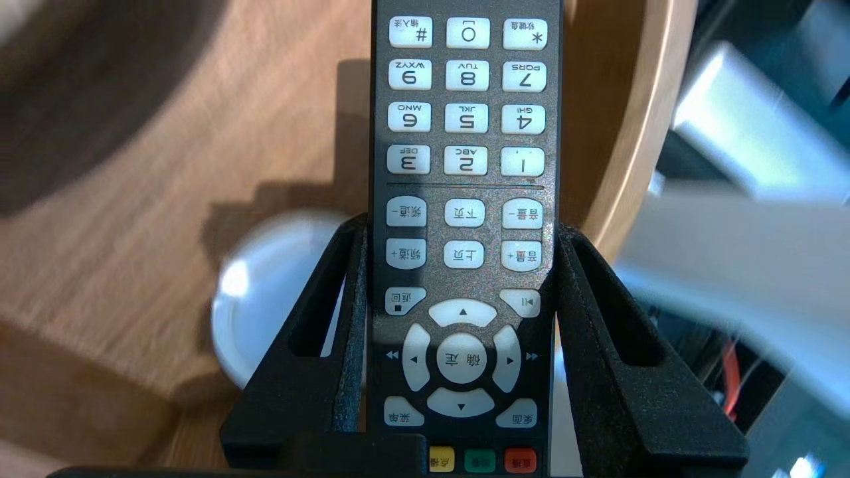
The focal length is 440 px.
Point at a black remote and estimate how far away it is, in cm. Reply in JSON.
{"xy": [464, 199], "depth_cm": 8.6}
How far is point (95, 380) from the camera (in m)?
0.19
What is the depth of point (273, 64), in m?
0.20
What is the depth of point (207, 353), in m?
0.22
